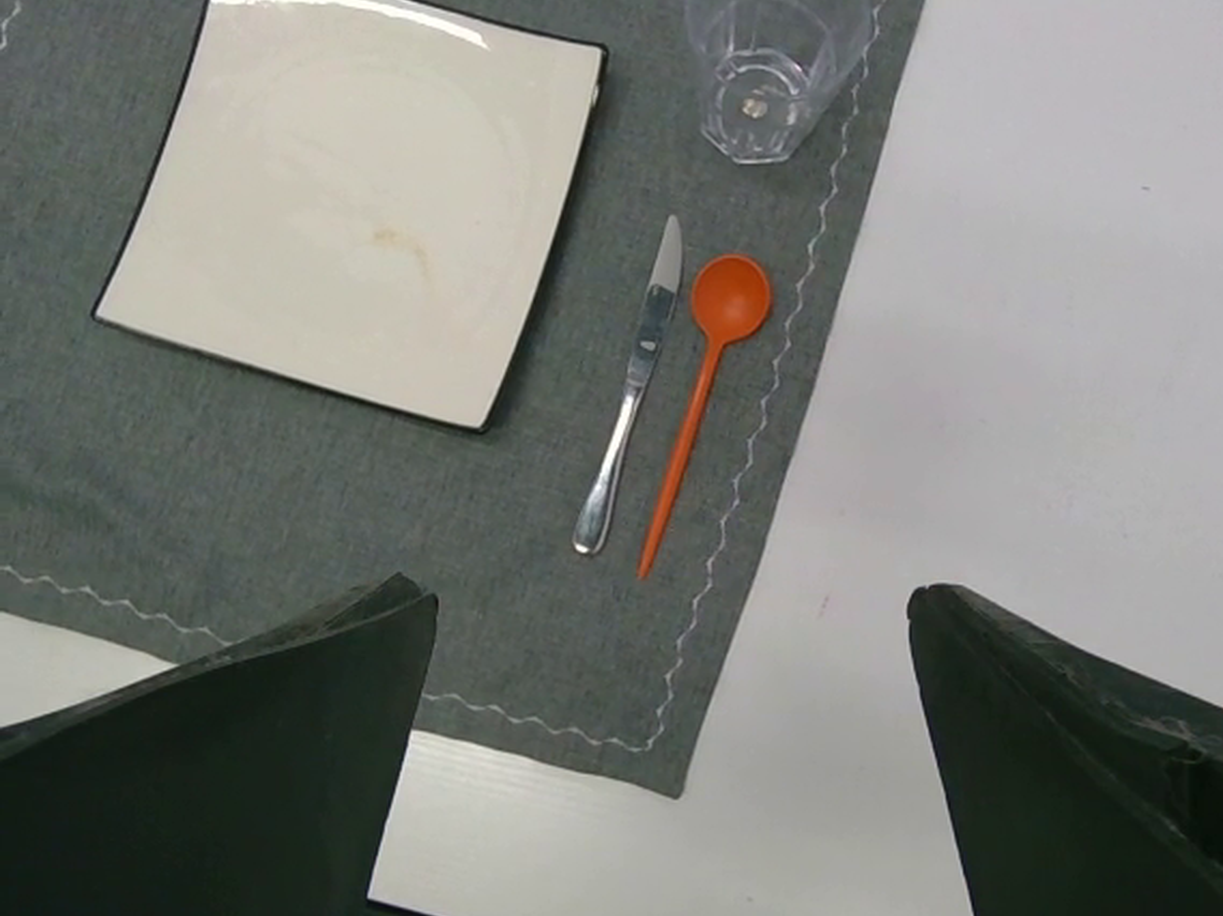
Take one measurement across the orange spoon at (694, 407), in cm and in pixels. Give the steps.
Physical size ≈ 17.6 cm
Edges: (639, 574), (745, 256)
Apparent size = √((745 − 639)² + (574 − 256)²) = 335 px
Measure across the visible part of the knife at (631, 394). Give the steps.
Physical size ≈ 18.2 cm
Edges: (584, 554), (681, 231)
Apparent size = √((681 − 584)² + (554 − 231)²) = 337 px
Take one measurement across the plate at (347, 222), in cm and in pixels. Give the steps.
Physical size ≈ 20.9 cm
Edges: (170, 130), (551, 244)
Apparent size = √((551 − 170)² + (244 − 130)²) = 398 px
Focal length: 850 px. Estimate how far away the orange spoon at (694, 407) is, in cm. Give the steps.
Depth = focal length × physical size / apparent size = 850 × 17.6 / 335 = 44.7 cm
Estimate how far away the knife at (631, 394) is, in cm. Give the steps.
Depth = focal length × physical size / apparent size = 850 × 18.2 / 337 = 45.9 cm
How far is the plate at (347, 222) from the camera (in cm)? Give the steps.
Depth = focal length × physical size / apparent size = 850 × 20.9 / 398 = 44.6 cm
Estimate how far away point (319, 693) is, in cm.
10.3
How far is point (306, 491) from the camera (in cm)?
44.6
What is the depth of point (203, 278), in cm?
43.5
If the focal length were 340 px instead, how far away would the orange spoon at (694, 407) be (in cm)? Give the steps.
Depth = focal length × physical size / apparent size = 340 × 17.6 / 335 = 17.9 cm
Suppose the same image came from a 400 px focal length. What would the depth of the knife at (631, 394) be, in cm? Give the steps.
Depth = focal length × physical size / apparent size = 400 × 18.2 / 337 = 21.6 cm
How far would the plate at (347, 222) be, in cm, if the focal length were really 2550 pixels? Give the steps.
Depth = focal length × physical size / apparent size = 2550 × 20.9 / 398 = 133.9 cm
